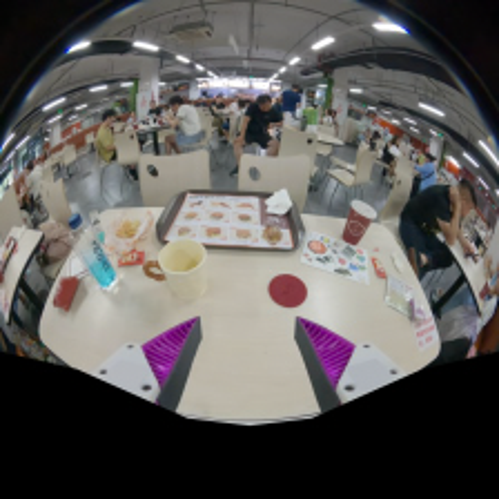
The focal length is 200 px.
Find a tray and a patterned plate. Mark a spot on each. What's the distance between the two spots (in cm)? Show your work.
Tray: pixel (226, 219), depth ~ 58.9 cm
Patterned plate: pixel (335, 255), depth ~ 52.4 cm
Difference in the image plane ~ 33.6 cm
Depth difference = 58.9 - 52.4 = 6.5 cm
Straight-line distance = sqrt(difference in the image plane**2 + depth difference**2) = sqrt(33.6**2 + 6.5**2) = 34.2 cm
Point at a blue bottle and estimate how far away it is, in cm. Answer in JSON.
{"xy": [101, 266], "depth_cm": 33.4}
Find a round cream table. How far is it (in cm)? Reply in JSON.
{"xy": [246, 312], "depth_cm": 38.5}
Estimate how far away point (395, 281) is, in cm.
45.8
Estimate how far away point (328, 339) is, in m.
0.11
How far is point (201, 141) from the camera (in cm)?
248.4
